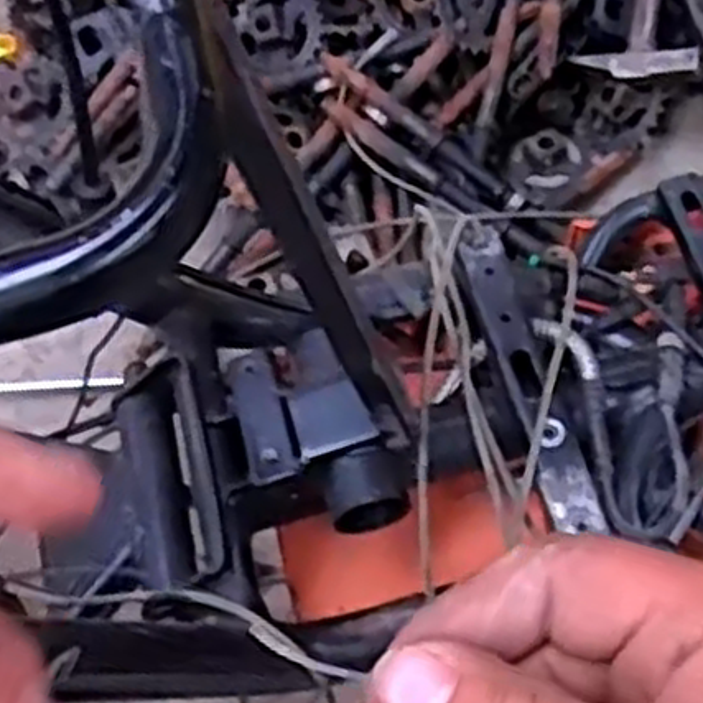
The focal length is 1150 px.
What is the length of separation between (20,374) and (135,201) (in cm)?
76.2

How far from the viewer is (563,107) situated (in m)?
1.048

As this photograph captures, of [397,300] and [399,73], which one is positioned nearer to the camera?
[397,300]

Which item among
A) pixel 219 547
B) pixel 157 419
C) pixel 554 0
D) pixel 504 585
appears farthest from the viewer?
pixel 554 0

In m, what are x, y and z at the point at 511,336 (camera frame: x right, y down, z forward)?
(0.083, -0.008, 0.596)

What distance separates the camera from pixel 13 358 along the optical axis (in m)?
0.976

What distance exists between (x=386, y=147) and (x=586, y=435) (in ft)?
1.492

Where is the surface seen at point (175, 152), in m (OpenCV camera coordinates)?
(-0.038, -0.043, 0.256)

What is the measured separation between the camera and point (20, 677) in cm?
21.6

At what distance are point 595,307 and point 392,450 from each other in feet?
0.545

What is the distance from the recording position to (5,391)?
3.205 feet

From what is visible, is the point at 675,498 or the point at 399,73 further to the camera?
the point at 399,73

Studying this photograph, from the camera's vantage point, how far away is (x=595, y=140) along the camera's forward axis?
103.6 cm

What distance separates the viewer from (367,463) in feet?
1.848

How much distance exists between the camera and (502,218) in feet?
3.091

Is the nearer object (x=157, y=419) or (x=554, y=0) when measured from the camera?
(x=157, y=419)

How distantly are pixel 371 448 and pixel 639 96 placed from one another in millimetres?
574

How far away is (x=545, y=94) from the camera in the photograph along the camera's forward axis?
101.4 centimetres

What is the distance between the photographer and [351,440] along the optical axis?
22.06 inches

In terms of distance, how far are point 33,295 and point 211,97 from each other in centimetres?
6.1

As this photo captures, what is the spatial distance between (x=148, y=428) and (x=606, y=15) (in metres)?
0.629

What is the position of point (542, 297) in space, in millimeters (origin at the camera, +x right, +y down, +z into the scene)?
(106, -30, 631)

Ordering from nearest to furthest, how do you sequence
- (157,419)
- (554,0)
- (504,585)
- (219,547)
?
1. (504,585)
2. (219,547)
3. (157,419)
4. (554,0)
